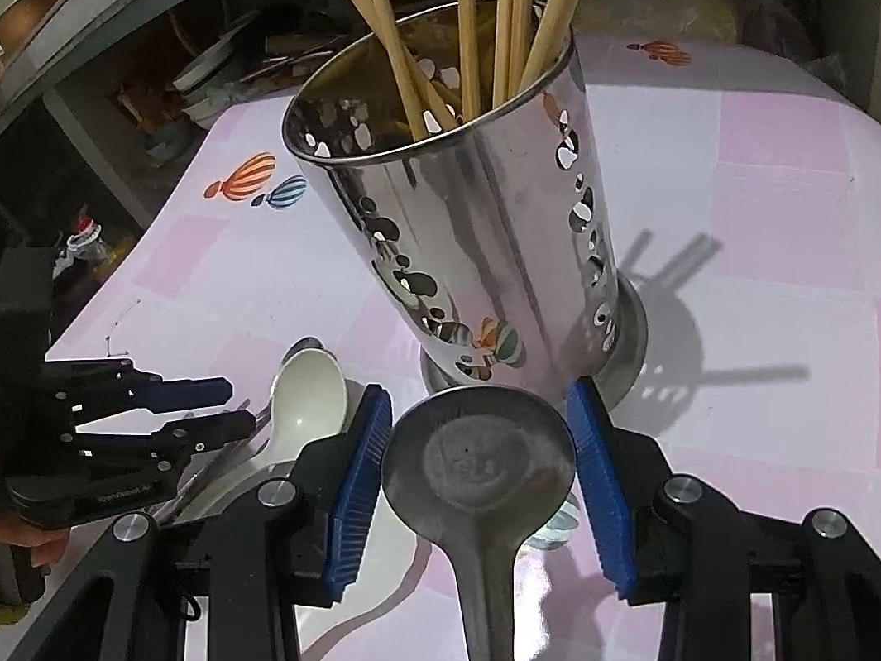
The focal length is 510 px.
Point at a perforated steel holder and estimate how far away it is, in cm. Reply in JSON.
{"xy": [483, 227], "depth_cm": 13.9}
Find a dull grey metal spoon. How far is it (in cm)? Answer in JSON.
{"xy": [479, 462], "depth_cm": 10.0}
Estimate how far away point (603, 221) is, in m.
0.176
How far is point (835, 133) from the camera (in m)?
0.289
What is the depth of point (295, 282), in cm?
35.0
